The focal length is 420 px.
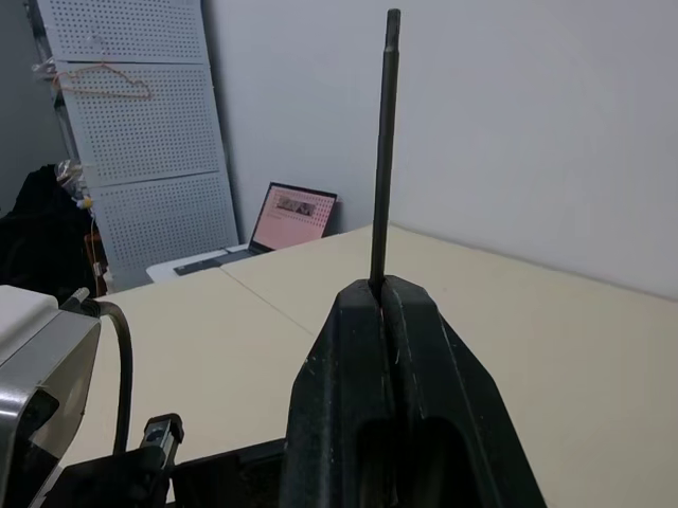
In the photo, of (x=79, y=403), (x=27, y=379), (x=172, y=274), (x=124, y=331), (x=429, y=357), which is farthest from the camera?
(x=172, y=274)

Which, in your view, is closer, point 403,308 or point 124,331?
point 403,308

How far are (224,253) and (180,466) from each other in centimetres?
104.5

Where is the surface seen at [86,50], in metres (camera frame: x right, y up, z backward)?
(-0.648, 0.534, -1.082)

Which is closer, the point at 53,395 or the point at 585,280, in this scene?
the point at 53,395

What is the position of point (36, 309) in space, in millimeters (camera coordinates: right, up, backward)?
(-75, -14, -104)

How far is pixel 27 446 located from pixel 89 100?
4.144ft

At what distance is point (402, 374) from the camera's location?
0.067 meters

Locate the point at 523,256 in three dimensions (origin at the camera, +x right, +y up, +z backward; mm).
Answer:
(304, -5, -664)

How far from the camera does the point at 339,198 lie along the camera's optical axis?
0.975 meters

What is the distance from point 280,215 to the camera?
109.4 centimetres

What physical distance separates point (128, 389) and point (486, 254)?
61.7 centimetres

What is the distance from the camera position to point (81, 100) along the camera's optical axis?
1.101 meters

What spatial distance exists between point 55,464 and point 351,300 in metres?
0.099

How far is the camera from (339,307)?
0.257ft

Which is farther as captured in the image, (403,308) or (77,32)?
(77,32)

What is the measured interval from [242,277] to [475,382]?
0.640 meters

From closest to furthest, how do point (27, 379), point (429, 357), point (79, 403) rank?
point (429, 357) → point (27, 379) → point (79, 403)

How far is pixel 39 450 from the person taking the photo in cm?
9.9

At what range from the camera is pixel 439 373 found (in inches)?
2.53

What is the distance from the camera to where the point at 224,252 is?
115.3cm

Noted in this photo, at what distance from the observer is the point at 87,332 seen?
0.355 feet

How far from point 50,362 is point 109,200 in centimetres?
125.8
